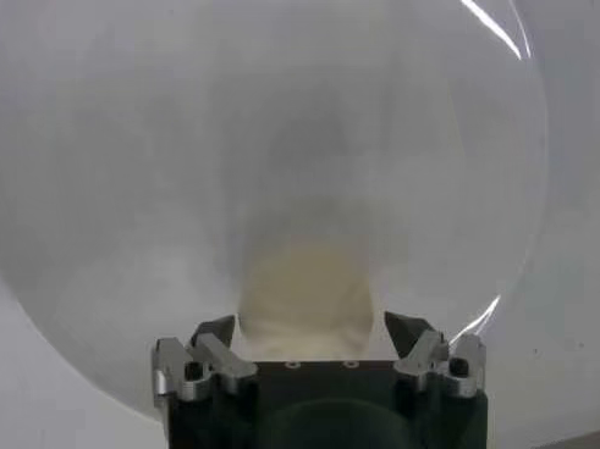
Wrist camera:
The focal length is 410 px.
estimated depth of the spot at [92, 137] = 20.8 cm
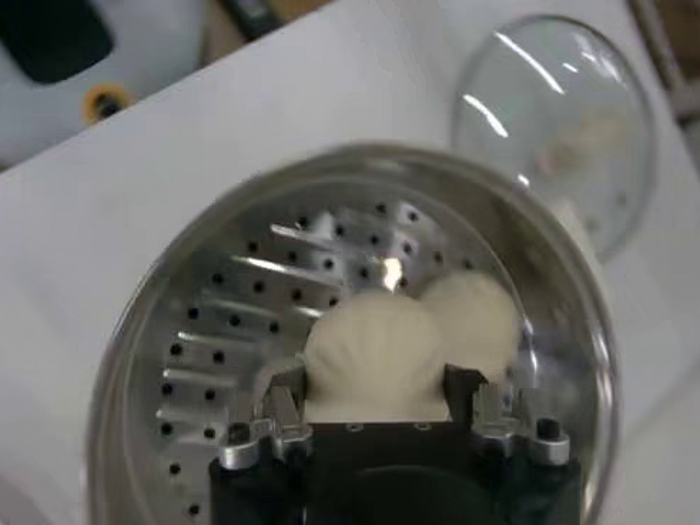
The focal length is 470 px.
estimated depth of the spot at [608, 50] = 55.1 cm
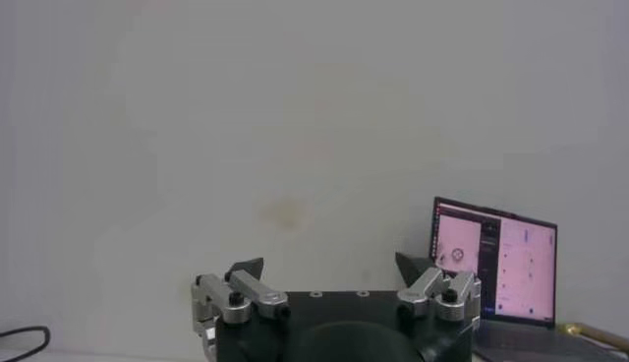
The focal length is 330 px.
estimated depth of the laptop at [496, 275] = 73.4 cm
